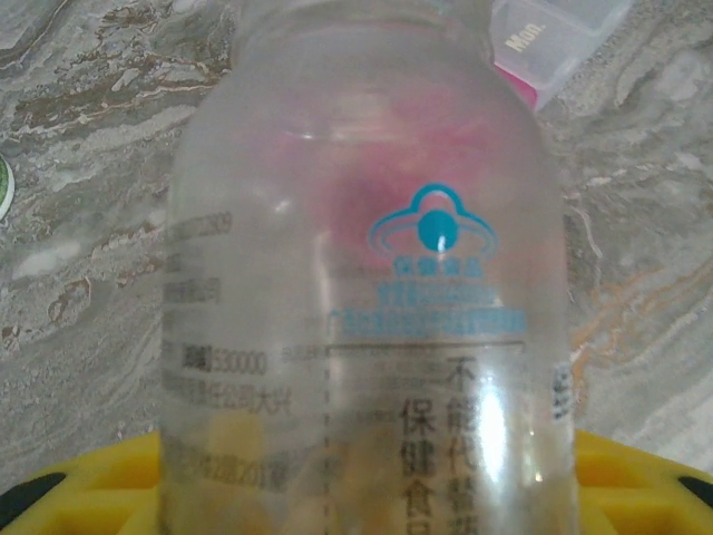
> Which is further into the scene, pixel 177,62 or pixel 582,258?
pixel 177,62
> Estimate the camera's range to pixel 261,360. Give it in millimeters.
approx. 49 millimeters
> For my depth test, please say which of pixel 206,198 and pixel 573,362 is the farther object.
pixel 573,362
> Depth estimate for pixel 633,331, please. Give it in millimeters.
approx. 142 millimeters
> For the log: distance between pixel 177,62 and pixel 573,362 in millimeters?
approx. 221 millimeters
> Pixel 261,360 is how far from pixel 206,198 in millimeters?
approx. 22 millimeters
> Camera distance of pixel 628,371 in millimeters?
approx. 139 millimeters
